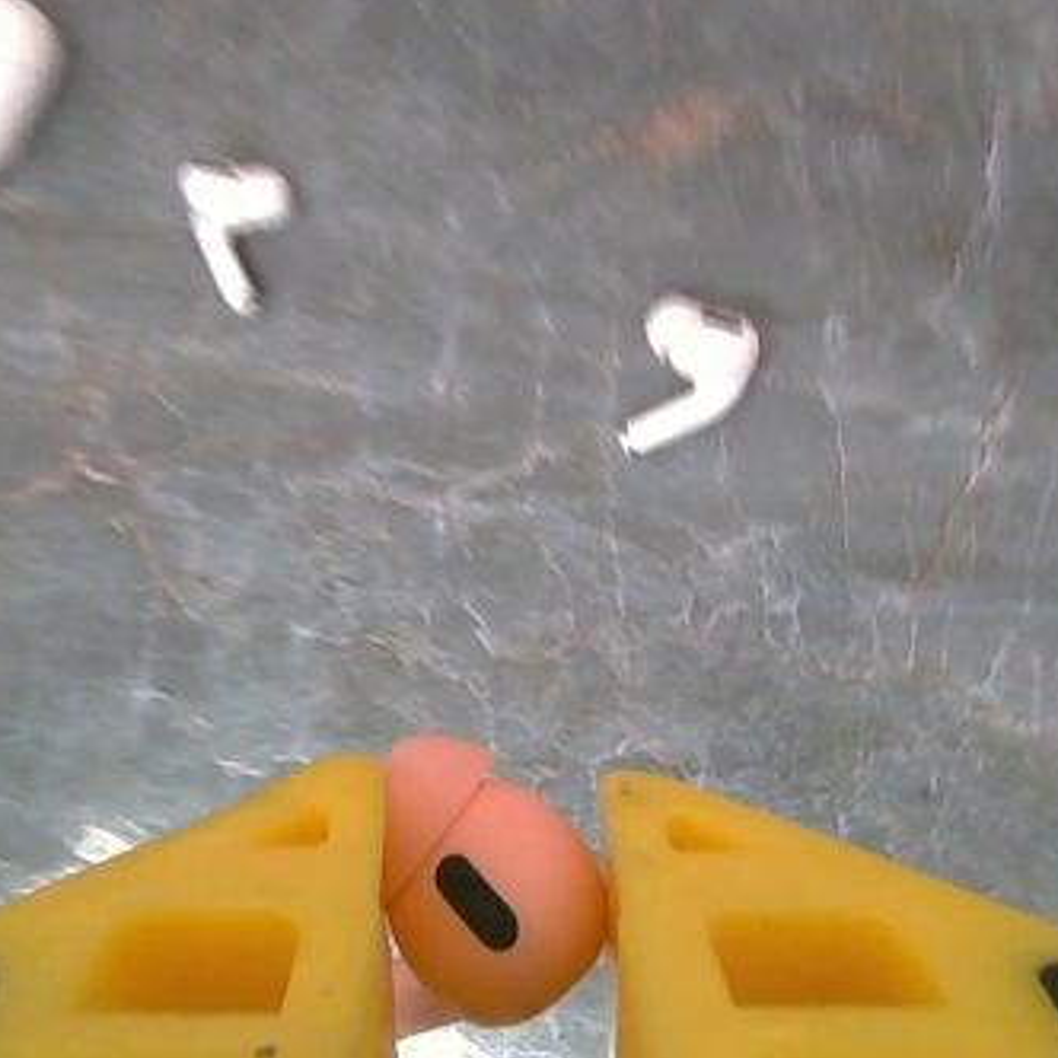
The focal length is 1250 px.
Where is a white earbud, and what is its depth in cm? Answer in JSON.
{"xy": [709, 345], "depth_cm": 23.7}
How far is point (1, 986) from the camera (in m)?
0.061
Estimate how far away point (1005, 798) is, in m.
0.222
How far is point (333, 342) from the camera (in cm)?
26.8
